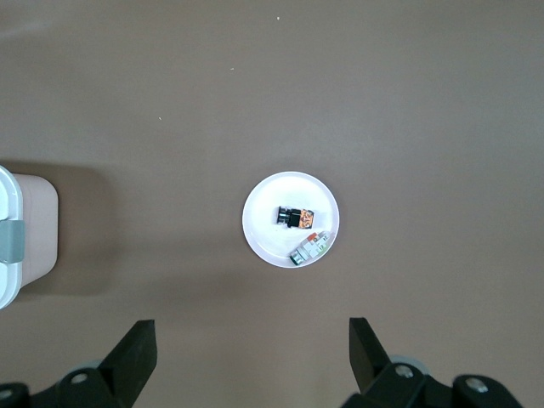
Query: Depth reading at point (44, 301)?
Result: 660 mm
Query: what is distance of point (44, 321) to the camera
Result: 662 mm
Query: How far apart, point to point, are point (221, 320) and point (44, 301)?
Result: 360 mm
Query: Distance of point (391, 186) relative to point (44, 321)?
Result: 749 mm
Query: Is the gap between the camera and point (349, 228) smaller than 1000 mm?
Result: yes
Query: distance camera point (391, 186)
Result: 646 mm
